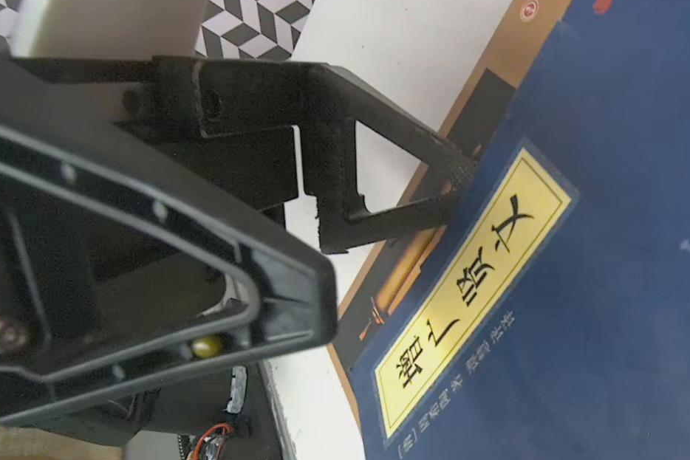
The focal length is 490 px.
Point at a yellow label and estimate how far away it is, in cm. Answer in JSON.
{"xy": [527, 207], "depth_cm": 13.8}
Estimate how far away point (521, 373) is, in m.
0.122
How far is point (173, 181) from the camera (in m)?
0.090
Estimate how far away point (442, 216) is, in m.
0.174
